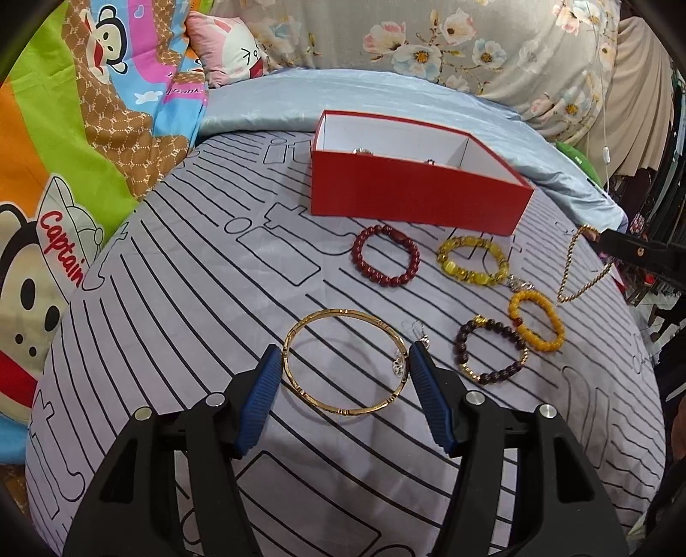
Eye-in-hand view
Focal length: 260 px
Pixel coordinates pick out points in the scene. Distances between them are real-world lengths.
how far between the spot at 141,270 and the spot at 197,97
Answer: 459 mm
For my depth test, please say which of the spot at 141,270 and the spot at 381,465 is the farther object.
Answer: The spot at 141,270
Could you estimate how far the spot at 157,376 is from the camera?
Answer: 127 mm
